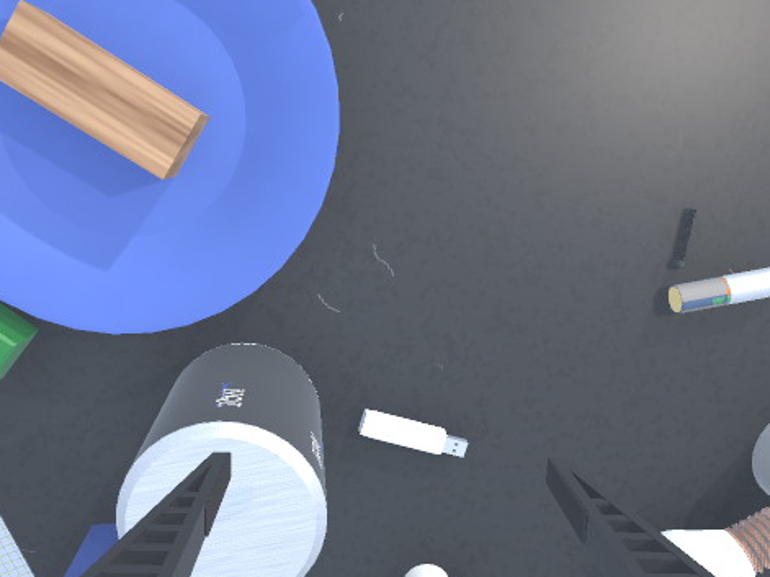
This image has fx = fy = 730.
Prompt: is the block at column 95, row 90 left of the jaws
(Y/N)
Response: Y

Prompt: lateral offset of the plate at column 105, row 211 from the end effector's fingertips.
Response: Left 4.8 inches

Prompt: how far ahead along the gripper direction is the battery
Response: 7.2 inches

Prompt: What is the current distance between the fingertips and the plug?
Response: 7.5 inches

